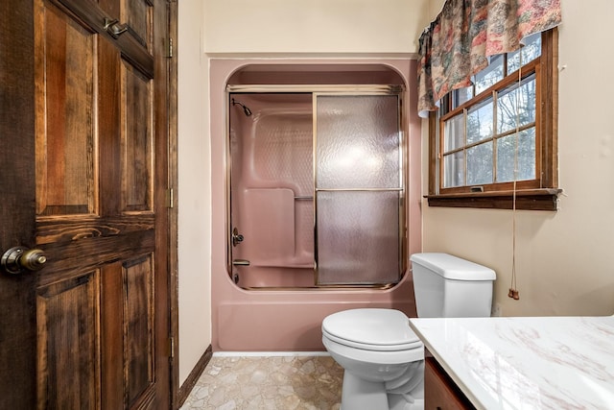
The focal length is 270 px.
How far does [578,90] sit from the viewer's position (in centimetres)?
83

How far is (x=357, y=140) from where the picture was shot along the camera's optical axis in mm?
1974

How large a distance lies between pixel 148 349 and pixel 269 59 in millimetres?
1795

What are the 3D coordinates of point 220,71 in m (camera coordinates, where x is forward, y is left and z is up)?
(1.88, 0.59, 0.91)

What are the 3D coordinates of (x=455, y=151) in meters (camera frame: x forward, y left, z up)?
(1.57, -0.85, 0.31)

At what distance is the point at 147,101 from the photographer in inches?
45.1

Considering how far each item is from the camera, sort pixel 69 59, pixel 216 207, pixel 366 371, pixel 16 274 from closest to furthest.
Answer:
pixel 16 274, pixel 69 59, pixel 366 371, pixel 216 207

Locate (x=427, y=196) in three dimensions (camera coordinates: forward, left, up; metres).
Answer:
(1.77, -0.78, 0.06)

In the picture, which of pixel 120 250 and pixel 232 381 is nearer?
pixel 120 250

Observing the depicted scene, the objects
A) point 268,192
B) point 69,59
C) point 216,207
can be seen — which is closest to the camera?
point 69,59

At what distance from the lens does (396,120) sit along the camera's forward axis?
1.97m

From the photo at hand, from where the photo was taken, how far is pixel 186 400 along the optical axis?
4.72 ft

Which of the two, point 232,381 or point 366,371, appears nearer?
point 366,371

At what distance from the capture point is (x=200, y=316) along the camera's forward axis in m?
1.70

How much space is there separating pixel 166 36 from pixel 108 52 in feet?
1.62

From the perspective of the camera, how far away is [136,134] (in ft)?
3.52

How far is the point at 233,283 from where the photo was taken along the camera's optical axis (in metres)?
1.87

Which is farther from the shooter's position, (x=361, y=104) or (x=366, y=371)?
(x=361, y=104)

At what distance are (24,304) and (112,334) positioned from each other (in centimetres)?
36

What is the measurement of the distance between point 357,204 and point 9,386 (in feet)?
5.80

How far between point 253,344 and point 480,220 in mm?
1556

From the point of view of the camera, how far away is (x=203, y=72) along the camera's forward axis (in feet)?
5.88

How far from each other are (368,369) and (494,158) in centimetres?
108
